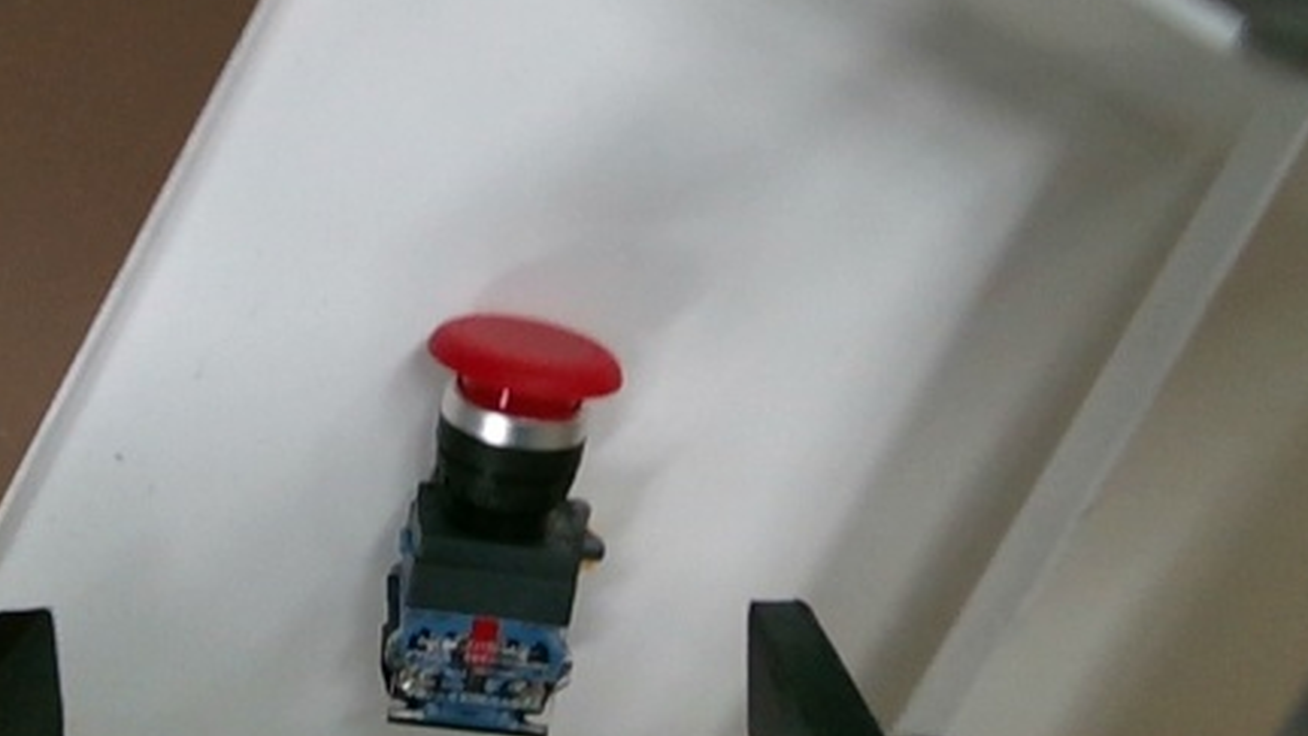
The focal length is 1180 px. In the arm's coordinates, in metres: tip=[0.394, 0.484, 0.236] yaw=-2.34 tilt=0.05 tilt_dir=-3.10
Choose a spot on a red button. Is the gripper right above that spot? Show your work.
Red button: pixel (501, 507)
Where the gripper would land: (412, 417)
Error right in the image ≈ 0.017 m
Error up in the image ≈ -0.012 m
Image right, in the arm's axes = (cos(yaw), sin(yaw)) = (cos(-2.34), sin(-2.34)) = (-0.696, -0.718)
Image up, in the arm's axes = (-sin(yaw), cos(yaw)) = (0.718, -0.696)
Move = error right * image right + error up * image up = 0.017 * (-0.696, -0.718) + (-0.012) * (0.718, -0.696) = (-0.020, -0.004) m
Target = tip + move = (0.394, 0.484) + (-0.020, -0.004) = (0.374, 0.480) m
Distance to move = sqrt((-0.020)^2 + (-0.004)^2) = 0.02040 m
Lined up (within 0.02 m)? 0.02040 >= 0.02, so no
